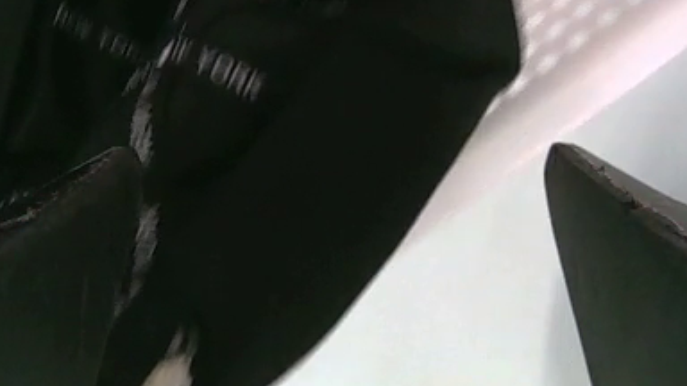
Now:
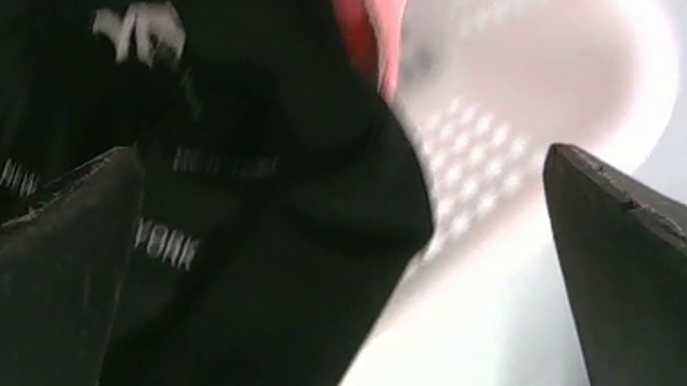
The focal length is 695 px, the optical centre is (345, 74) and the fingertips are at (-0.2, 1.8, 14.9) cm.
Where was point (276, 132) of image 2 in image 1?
out of view
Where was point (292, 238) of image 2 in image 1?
[367, 64]
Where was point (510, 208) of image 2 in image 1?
[605, 41]
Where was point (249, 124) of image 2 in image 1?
out of view
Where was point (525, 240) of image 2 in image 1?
[620, 75]
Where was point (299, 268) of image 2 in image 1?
[374, 95]
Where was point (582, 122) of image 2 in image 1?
out of view
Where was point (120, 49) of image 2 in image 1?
out of view
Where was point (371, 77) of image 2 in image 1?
out of view
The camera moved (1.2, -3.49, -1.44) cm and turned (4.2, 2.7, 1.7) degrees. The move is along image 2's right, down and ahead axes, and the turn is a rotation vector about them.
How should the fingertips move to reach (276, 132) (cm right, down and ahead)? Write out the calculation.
In image 1: out of view, so can't triangulate
Depth by eye ≈ 20.5 cm
Right of the camera = (x - centre x) × depth / focal length = (276 - 345) × 20.5 / 695 = -2.0 cm
Down from the camera = (y - centre y) × depth / focal length = (132 - 74) × 20.5 / 695 = 1.7 cm
Offset = (right, down, depth) - fingertips = (-2.0, 1.7, 20.5) - (-0.2, 1.8, 14.9) = (-1.8, -0.1, 5.6) cm
Between the fingers? no
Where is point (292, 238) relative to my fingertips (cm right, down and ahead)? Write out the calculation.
In image 1: (367, 64)
Lens distortion: small
Without the rotation = (367, 64) rotated by (-4.2, -2.7, -1.7) degrees = (335, 115)
Disparity in y = 115 - 238 = -123 px
Pixels from centre = 115 - 74 = 41 px
Depth = (focal length × move down - pixels from centre × move ahead) / disparity = (695 × (-3.49) - 41 × (-1.44)) / (-123) = (-2425.55 - (-59.04)) / (-123) = -2366.51 / (-123) = 19.2 cm
Right of the camera = (x - centre x) × depth / focal length = (292 - 345) × 19.2 / 695 = -1.5 cm
Down from the camera = (y - centre y) × depth / focal length = (238 - 74) × 19.2 / 695 = 4.5 cm
Offset = (right, down, depth) - fingertips = (-1.5, 4.5, 19.2) - (-0.2, 1.8, 14.9) = (-1.3, 2.7, 4.3) cm
Between the fingers? no
